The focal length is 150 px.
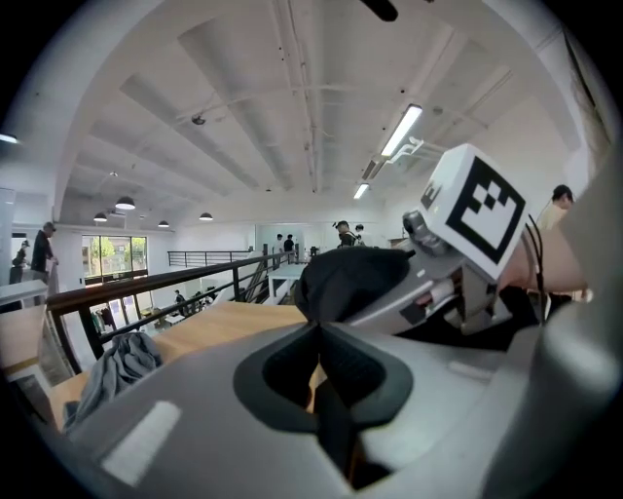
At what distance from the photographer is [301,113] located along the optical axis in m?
2.035

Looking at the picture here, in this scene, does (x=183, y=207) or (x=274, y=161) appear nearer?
(x=274, y=161)

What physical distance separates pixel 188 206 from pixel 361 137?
7.988 metres

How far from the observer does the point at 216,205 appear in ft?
19.437

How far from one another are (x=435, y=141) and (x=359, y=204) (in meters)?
3.684

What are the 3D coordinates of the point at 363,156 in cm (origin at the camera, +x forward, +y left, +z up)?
(335.5, -123.2, 241.3)

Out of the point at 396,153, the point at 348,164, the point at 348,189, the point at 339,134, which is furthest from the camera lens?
the point at 348,189

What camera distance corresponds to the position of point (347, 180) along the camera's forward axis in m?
4.855

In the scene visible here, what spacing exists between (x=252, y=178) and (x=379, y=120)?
4763 millimetres

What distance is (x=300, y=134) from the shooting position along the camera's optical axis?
279.6 centimetres

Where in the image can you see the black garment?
(350, 278)

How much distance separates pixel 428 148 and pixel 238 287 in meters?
3.645

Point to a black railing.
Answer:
(146, 293)

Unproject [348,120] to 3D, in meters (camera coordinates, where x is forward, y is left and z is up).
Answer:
(2.224, -0.622, 2.440)

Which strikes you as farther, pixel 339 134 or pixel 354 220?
pixel 354 220

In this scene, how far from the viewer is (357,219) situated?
18.920 ft

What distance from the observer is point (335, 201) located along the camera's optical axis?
19.040 feet

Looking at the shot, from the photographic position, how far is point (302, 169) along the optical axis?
4.418m

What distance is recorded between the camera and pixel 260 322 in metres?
0.806
